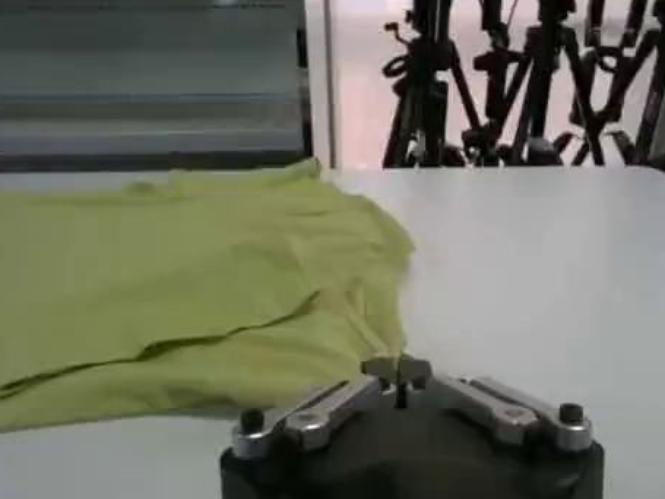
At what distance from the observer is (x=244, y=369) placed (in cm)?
24.1

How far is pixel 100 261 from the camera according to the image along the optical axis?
35.9 cm

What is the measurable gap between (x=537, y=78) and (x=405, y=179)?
0.710 metres

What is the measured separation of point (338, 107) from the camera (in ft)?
4.174

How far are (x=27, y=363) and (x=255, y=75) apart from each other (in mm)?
1117

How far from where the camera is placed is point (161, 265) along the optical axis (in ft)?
1.137

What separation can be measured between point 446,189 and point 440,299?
0.199 meters

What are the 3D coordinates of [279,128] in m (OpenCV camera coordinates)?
(-0.100, -0.237, 0.974)

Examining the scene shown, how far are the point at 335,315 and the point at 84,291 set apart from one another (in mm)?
164

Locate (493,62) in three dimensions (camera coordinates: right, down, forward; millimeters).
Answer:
(329, -381, 968)

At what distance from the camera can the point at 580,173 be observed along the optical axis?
19.50 inches

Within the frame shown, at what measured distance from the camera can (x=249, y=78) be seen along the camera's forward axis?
4.142 ft

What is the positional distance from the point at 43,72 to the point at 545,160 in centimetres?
125.3

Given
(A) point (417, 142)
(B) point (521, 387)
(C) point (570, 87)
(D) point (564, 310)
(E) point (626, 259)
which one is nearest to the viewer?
(B) point (521, 387)

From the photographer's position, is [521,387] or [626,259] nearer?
[521,387]

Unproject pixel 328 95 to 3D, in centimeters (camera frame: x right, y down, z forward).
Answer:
(-0.8, -38.7, 124.5)

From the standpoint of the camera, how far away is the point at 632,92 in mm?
1261

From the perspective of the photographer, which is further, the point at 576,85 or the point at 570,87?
the point at 570,87

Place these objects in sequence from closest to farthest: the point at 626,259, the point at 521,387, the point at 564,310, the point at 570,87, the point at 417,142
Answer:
1. the point at 521,387
2. the point at 564,310
3. the point at 626,259
4. the point at 417,142
5. the point at 570,87

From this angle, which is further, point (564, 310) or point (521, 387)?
point (564, 310)

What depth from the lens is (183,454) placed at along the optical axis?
0.199 m

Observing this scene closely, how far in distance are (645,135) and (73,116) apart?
1.288 m

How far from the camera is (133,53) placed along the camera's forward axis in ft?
4.122
